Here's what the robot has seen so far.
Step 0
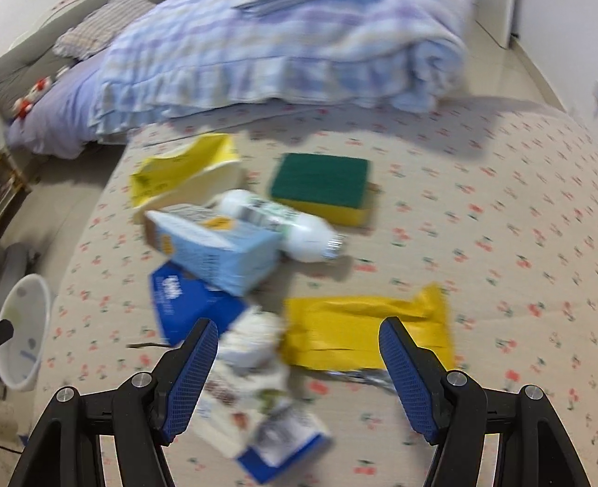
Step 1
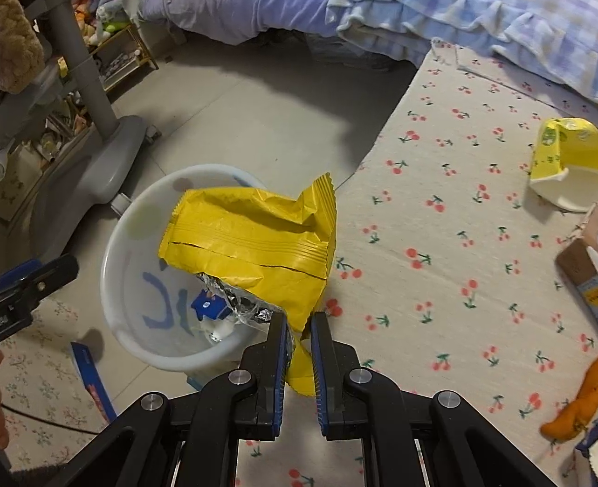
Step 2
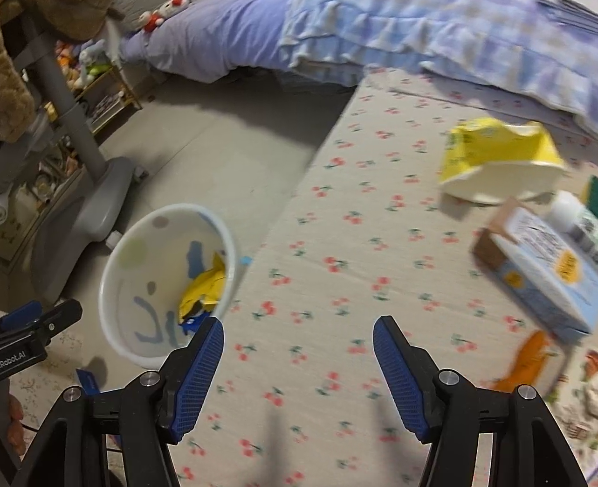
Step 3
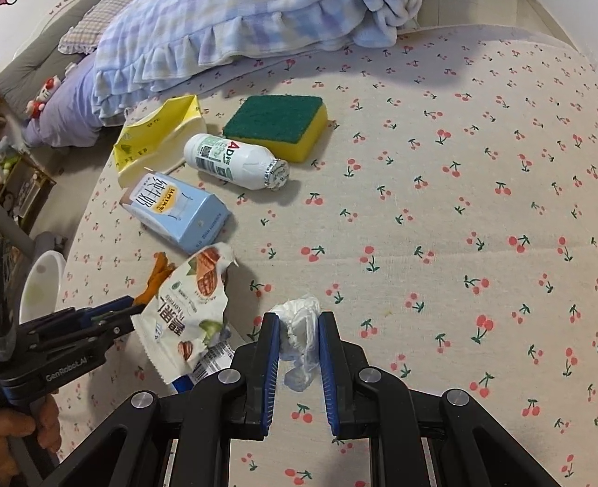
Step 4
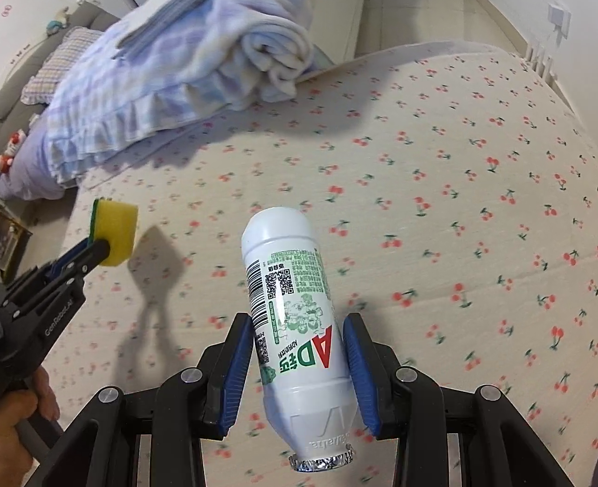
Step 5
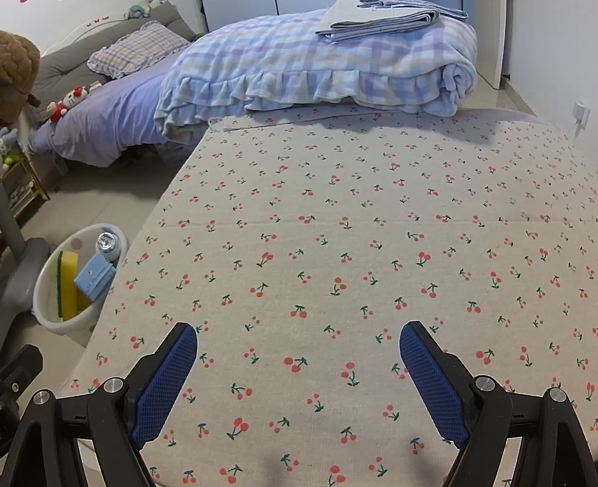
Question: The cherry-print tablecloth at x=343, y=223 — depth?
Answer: 29.9 centimeters

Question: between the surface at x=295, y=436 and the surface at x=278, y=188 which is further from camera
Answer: The surface at x=278, y=188

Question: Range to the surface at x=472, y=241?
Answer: 25.9 centimeters

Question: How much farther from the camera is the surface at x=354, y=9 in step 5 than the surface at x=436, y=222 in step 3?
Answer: 24.1 centimeters

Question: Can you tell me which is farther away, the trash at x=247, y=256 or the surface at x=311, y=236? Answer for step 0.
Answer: The surface at x=311, y=236

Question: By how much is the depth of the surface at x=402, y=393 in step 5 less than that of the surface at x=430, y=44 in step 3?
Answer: 9.2 centimeters

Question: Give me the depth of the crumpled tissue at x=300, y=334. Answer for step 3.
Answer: 12.2 centimeters

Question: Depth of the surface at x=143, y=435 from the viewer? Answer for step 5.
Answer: 5.7 centimeters

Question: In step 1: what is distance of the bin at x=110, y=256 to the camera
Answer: 23.9 centimeters

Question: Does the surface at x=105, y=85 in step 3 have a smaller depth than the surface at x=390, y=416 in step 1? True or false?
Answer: False

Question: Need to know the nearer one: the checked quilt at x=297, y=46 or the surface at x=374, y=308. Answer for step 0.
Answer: The surface at x=374, y=308

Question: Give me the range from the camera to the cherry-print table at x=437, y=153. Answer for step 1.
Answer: 20.6 centimeters

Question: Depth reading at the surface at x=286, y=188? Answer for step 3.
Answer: 23.9 centimeters

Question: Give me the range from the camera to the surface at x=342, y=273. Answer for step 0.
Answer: 23.2 centimeters

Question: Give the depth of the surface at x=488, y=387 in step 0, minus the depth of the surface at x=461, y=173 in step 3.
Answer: -3.4 centimeters

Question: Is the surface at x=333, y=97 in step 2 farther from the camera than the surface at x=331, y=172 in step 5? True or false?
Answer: True

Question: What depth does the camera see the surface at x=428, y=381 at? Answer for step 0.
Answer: 7.0 centimeters

